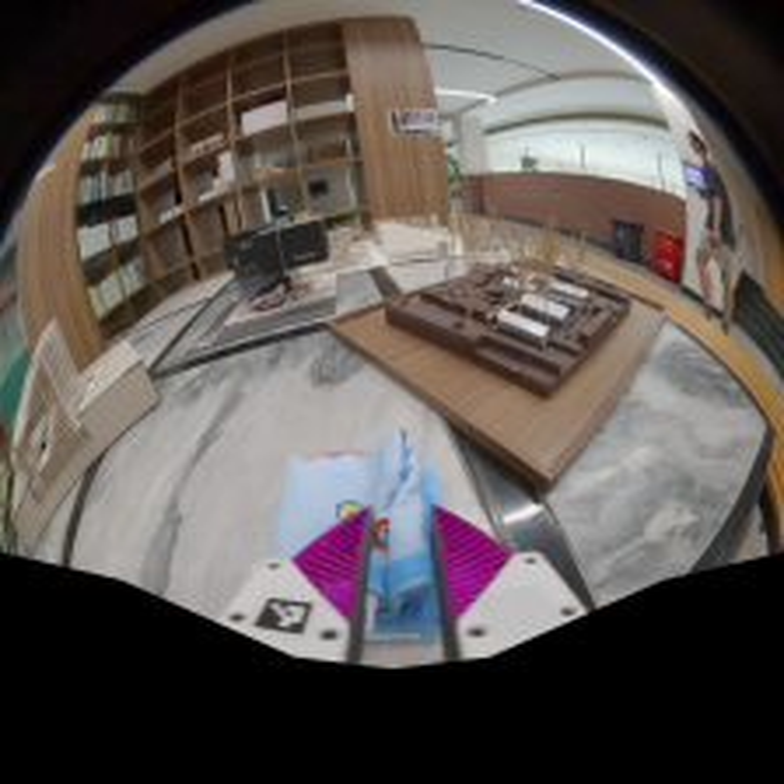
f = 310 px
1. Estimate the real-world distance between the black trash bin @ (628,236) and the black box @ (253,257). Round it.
404 centimeters
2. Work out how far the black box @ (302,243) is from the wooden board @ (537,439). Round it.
57 centimeters
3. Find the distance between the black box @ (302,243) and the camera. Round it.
57 centimeters
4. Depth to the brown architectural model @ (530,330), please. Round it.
36 centimeters
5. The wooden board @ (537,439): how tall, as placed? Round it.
2 centimeters
